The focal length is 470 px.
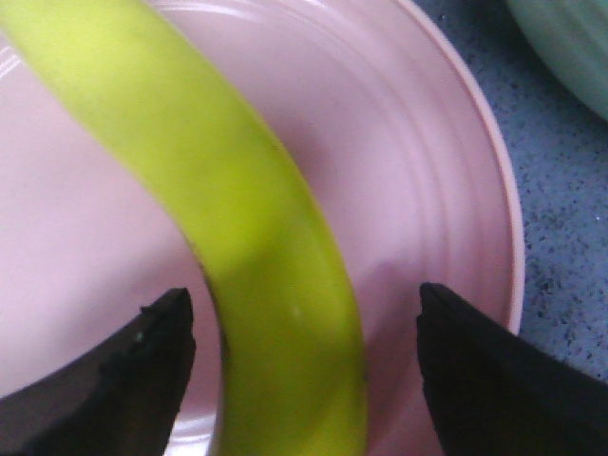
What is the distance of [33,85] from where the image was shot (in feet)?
0.493

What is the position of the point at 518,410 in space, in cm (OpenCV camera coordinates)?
(3.1, 2.9, 6.9)

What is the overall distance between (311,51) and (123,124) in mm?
70

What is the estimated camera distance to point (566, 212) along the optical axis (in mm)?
163

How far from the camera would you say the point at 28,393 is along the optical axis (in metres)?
0.067

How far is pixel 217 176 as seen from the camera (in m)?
0.112

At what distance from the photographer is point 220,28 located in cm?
15.6

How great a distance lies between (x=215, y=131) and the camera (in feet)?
0.370

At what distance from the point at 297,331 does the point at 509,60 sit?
0.127 meters

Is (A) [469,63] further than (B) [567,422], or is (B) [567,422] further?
(A) [469,63]

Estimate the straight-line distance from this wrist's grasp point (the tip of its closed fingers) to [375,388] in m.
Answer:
0.040

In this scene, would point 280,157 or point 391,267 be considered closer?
point 280,157

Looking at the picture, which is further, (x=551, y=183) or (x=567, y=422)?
(x=551, y=183)

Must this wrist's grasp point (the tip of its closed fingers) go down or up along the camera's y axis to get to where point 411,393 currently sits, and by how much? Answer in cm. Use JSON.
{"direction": "down", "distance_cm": 2.2}

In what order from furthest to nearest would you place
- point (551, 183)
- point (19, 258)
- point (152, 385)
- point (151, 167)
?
point (551, 183) → point (19, 258) → point (151, 167) → point (152, 385)

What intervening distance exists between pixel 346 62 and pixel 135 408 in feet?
0.393

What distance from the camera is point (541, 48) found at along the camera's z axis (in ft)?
0.428

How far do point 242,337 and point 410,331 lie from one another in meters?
0.058

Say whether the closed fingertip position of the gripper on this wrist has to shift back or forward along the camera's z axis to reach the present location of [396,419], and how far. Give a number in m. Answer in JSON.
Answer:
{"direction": "forward", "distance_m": 0.022}

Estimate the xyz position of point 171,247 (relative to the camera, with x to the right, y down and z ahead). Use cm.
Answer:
(-4.2, 1.2, 14.7)

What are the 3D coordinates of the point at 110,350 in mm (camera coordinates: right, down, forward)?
(-33, 24, 81)

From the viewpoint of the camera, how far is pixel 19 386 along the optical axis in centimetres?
13.6

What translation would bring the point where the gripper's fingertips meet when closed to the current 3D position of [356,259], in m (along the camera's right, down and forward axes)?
(0.017, -0.017, 0.033)

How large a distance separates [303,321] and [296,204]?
0.092 feet

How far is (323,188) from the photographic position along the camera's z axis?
0.152 meters

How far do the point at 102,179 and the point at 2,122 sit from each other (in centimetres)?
3.5

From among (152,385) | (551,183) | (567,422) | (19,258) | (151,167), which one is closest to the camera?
(567,422)
